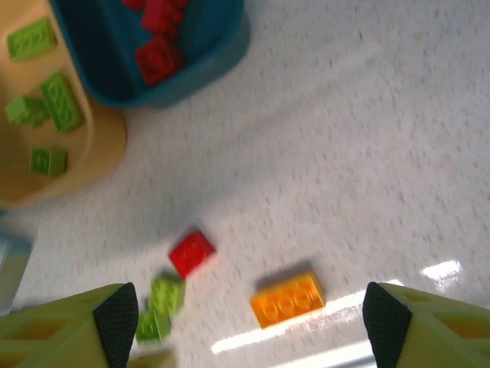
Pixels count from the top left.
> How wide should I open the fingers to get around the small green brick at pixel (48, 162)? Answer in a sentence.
My estimate is 4.0 centimetres.
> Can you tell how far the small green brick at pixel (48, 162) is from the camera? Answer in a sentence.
The depth is 34.1 centimetres.
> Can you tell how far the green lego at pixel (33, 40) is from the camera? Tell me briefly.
Roughly 35.0 centimetres.
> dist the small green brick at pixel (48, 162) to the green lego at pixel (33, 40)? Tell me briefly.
Close to 14.8 centimetres.
